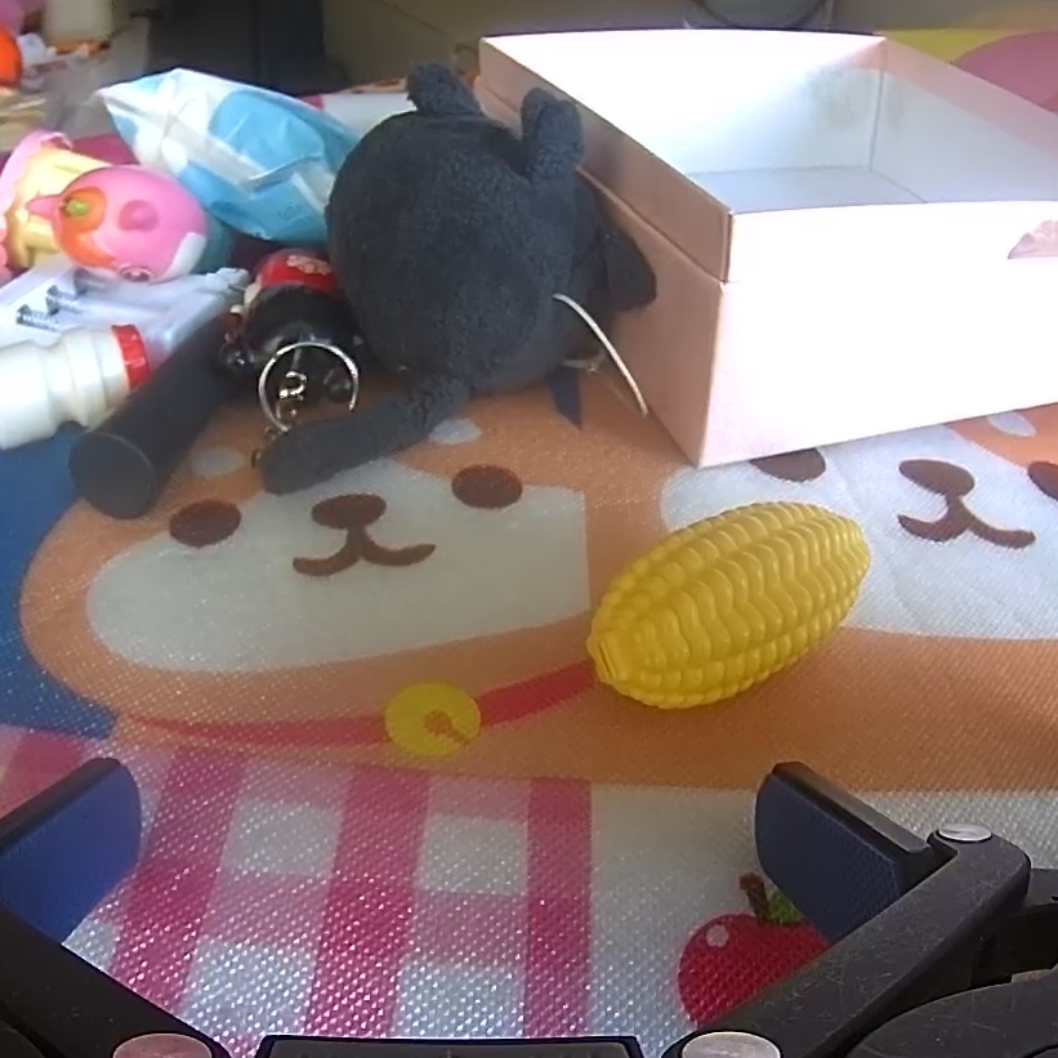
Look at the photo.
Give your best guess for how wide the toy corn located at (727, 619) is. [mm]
Approximately 31 mm.

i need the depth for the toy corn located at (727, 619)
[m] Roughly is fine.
Approximately 0.16 m.

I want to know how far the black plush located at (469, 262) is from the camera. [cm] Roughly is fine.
Approximately 22 cm.

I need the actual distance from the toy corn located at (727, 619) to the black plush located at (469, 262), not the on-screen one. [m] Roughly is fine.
Approximately 0.11 m.

